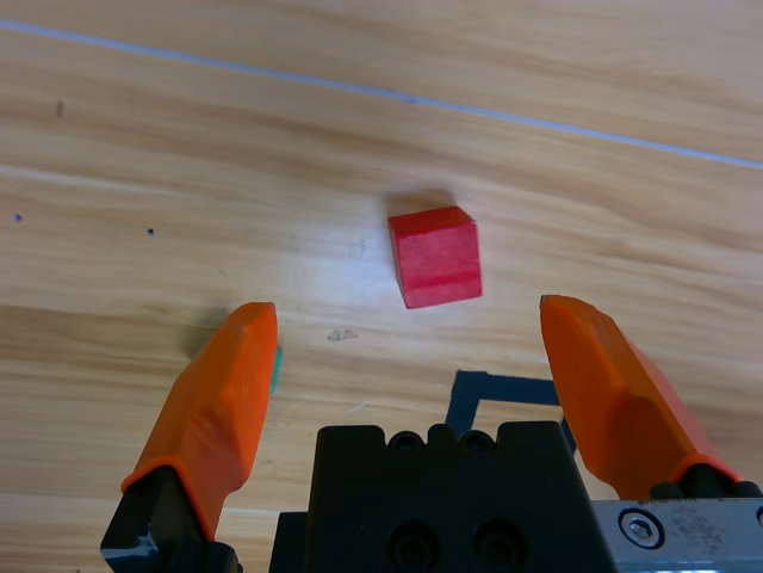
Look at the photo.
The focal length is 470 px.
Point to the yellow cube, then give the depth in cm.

no yellow cube visible

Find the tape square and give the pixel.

478,388

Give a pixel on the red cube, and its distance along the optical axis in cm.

435,257, 23 cm

